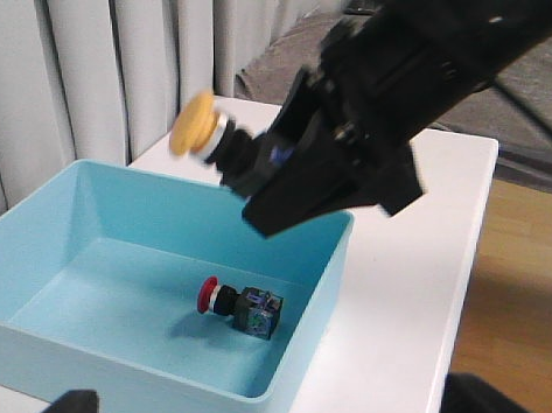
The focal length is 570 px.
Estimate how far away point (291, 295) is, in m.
0.569
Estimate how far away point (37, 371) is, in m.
0.441
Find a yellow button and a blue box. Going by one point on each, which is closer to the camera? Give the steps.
Yellow button: at (194, 127), depth ≈ 30.1 cm
Blue box: at (71, 294), depth ≈ 56.0 cm
Depths: 30.1 < 56.0
Answer: yellow button
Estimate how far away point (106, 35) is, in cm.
61.3
